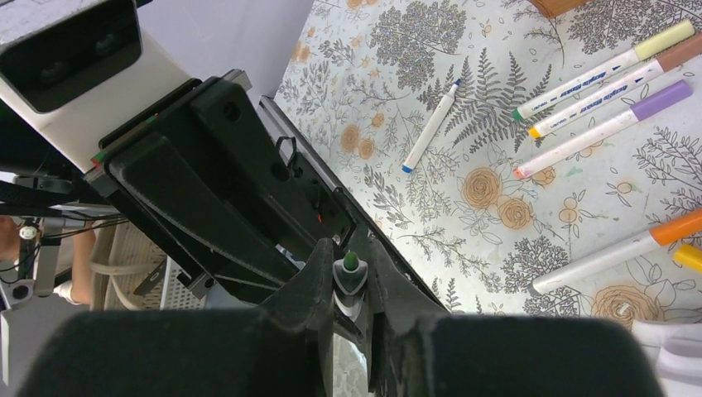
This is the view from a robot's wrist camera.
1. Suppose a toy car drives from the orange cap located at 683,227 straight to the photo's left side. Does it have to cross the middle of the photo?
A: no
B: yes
B
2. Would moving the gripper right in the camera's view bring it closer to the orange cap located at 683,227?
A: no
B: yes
B
